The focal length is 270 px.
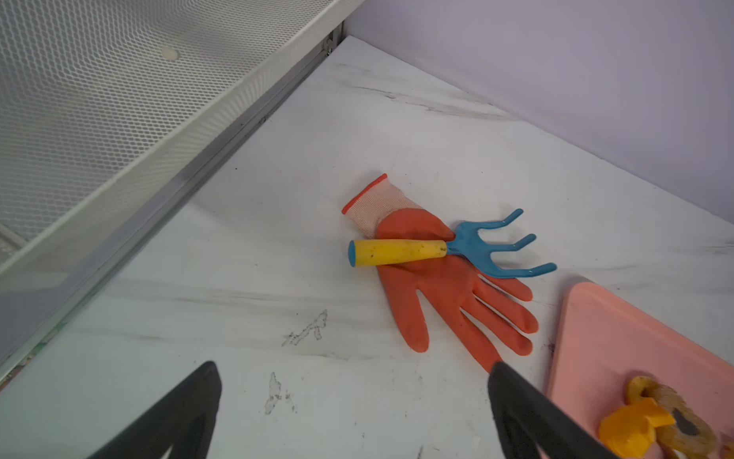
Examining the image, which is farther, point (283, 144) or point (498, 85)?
point (498, 85)

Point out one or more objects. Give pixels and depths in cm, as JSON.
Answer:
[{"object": "blue rake", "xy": [400, 252], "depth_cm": 26.5}, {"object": "orange glove", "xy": [445, 289], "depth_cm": 26.6}, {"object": "tray", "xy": [625, 334], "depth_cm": 29.5}]

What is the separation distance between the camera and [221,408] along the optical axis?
21.3 centimetres

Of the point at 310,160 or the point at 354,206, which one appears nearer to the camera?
the point at 354,206

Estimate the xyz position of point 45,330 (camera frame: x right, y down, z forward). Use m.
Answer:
(-0.274, 0.080, 0.216)

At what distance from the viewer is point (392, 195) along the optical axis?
308 mm

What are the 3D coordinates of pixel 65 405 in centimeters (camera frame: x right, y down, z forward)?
(-23.2, 12.7, 19.7)

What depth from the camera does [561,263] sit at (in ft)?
1.056

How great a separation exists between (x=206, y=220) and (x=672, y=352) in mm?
512

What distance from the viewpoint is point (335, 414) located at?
0.733ft

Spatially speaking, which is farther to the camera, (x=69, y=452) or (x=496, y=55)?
(x=496, y=55)

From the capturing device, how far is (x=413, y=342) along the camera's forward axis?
0.804ft

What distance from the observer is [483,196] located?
13.64 inches

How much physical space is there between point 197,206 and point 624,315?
48.0 cm

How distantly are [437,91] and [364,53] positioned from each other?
0.439 feet

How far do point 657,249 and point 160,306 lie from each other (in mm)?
577

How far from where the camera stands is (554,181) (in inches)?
14.94

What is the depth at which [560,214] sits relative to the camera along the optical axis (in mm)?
355
